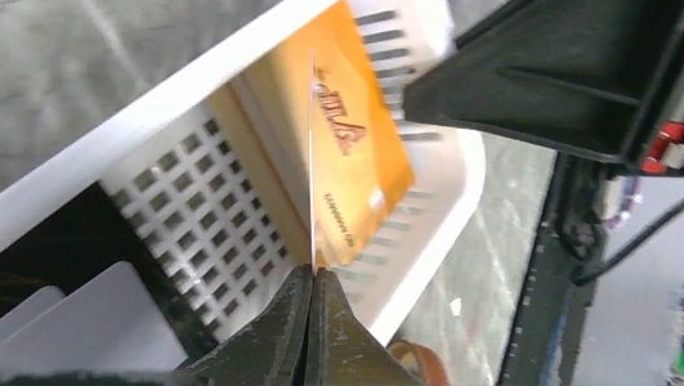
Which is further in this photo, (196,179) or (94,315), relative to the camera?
(196,179)

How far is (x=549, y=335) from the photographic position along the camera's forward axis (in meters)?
0.40

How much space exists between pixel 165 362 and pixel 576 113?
0.17 metres

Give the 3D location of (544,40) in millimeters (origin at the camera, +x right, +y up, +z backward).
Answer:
(68, 52, -190)

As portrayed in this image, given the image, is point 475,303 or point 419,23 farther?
point 475,303

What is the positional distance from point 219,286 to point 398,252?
66 mm

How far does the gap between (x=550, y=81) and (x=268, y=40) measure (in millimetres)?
105

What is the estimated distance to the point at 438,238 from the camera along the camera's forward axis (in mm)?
209

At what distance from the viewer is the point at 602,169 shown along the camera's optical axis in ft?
1.43

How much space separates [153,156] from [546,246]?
30.1 cm

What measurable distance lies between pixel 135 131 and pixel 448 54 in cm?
12.6

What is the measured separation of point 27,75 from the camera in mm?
138

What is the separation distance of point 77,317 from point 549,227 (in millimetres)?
323

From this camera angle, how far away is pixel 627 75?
0.19 meters

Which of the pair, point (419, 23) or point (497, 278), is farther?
point (497, 278)

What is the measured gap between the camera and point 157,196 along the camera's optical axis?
167 mm

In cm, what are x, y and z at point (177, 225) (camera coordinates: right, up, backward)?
(-5.1, -1.0, -17.2)

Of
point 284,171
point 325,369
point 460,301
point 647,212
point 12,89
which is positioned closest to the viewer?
point 325,369

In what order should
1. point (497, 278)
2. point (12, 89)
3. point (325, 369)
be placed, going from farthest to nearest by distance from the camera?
point (497, 278)
point (12, 89)
point (325, 369)

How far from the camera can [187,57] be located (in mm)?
172

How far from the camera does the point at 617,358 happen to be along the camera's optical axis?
0.54 m

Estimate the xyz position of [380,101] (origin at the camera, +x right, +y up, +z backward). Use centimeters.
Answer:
(1.5, 3.5, -21.6)

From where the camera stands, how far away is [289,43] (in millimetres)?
179
